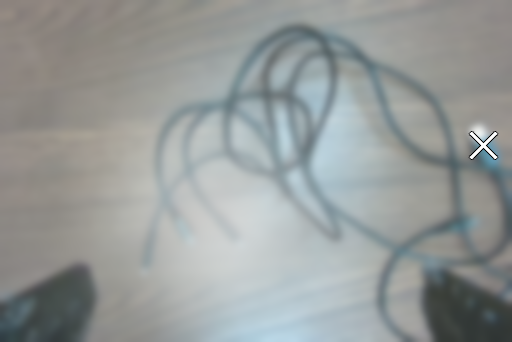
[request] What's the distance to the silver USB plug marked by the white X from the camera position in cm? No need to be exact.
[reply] 33 cm.
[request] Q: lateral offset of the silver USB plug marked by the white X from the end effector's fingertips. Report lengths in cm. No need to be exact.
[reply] Right 22 cm.
